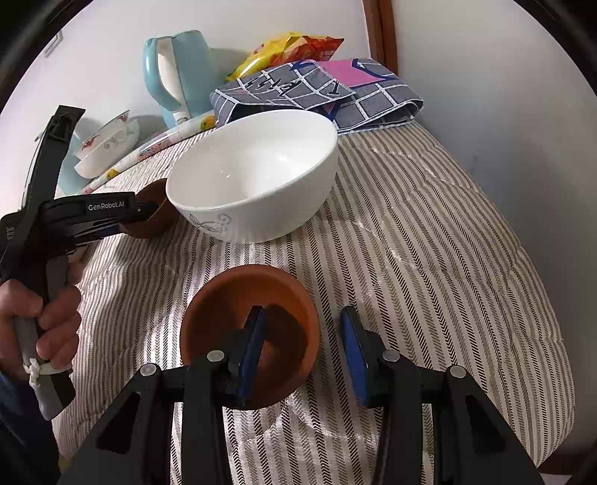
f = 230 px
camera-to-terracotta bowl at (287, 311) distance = 11.5 cm.
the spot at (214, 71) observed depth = 30.9 cm.
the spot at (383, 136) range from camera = 22.8 cm.
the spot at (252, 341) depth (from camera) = 8.8 cm.
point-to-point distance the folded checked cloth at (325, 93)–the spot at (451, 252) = 24.6 cm.
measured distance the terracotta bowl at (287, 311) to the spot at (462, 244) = 12.9 cm.
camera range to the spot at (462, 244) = 13.7 cm.
